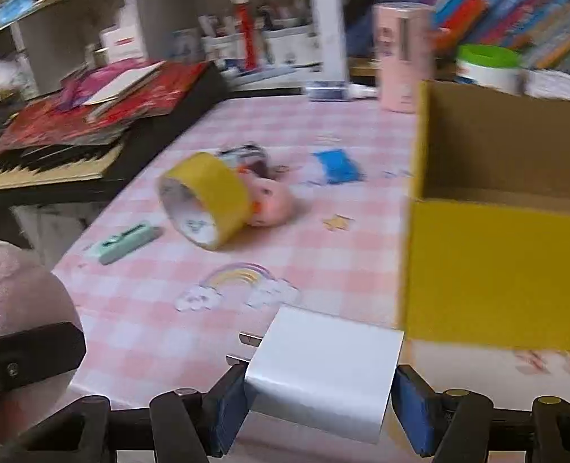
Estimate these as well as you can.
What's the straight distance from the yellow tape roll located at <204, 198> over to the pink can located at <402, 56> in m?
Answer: 0.369
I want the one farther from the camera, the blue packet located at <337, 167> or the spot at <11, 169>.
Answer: spot at <11, 169>
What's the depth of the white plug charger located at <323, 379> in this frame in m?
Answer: 0.117
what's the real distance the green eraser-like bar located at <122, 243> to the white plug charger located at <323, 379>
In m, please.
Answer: 0.342
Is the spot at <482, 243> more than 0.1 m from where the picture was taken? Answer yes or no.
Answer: Yes
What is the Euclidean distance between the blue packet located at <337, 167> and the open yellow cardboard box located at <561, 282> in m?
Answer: 0.279
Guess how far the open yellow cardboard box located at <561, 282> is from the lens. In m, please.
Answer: 0.208
